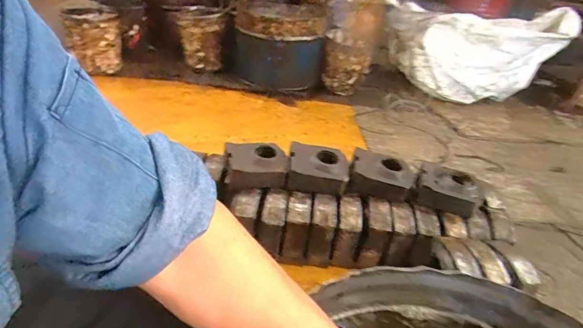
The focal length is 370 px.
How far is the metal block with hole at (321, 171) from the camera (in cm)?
116.9
